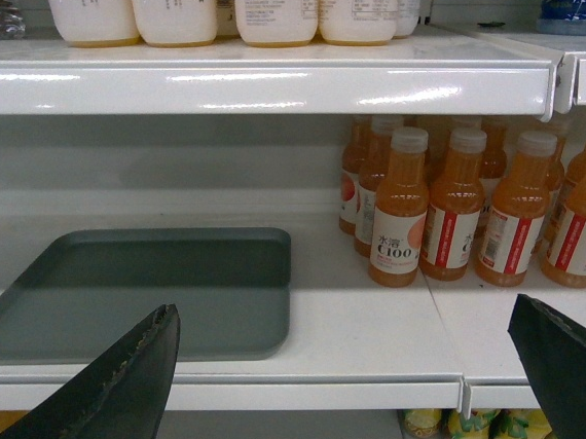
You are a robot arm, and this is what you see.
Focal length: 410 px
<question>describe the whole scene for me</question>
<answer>a white shelf holds an empty dark grey-green tray on the left and a group of orange-brown bottles with pale caps on the right. the bottoms of some white containers show on the shelf above, and some colourful packages peek out below. two dark gripper fingers come in from the bottom left and the right edge.</answer>
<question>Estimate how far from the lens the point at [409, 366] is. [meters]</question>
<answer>The camera is 0.405 meters from the point at [409, 366].</answer>
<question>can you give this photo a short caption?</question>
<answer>A gripper reaches toward a shelf holding a dark tray and orange-brown bottles.</answer>
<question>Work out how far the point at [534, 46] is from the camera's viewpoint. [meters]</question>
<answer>The camera is 0.297 meters from the point at [534, 46].</answer>
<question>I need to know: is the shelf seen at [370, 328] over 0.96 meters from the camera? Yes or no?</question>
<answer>no</answer>
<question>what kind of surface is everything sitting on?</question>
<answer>white store-style shelves</answer>
